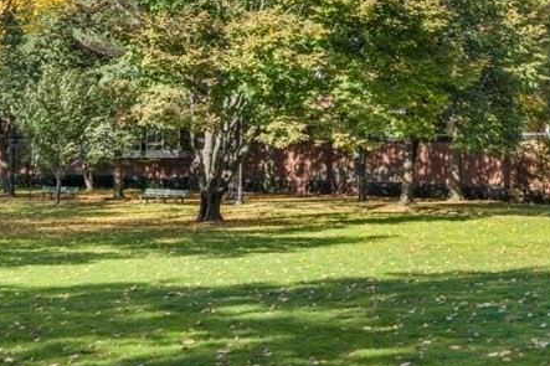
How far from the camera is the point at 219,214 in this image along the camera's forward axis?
2754 cm

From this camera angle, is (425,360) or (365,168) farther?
(365,168)

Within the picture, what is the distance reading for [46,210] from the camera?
33.4 meters

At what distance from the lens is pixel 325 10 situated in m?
21.8

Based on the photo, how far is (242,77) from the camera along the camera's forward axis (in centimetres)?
2204

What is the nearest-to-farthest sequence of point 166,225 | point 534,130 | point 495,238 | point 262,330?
point 262,330
point 495,238
point 166,225
point 534,130

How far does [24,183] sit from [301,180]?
57.7 feet

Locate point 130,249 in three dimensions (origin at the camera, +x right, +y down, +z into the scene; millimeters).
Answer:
(-2990, 1385, 18958)

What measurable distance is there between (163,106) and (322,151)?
2312cm

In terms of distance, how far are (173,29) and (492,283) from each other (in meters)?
13.2

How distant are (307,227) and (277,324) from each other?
15196 millimetres

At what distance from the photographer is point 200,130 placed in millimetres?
26862

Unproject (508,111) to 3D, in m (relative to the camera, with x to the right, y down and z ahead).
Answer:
(8.56, -2.62, 30.80)

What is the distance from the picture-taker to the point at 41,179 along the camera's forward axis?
181 ft

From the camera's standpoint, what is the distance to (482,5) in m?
29.2

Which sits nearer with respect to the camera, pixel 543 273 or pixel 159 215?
pixel 543 273

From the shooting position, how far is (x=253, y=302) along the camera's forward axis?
11.4 metres

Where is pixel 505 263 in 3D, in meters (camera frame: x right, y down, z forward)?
(4.24, 1.49, 15.62)

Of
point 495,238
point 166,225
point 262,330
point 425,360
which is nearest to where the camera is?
point 425,360

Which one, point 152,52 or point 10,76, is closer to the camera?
point 152,52

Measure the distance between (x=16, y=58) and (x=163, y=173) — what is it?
1439 centimetres

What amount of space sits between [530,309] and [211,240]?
11.6 meters

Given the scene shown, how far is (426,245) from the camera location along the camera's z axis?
765 inches
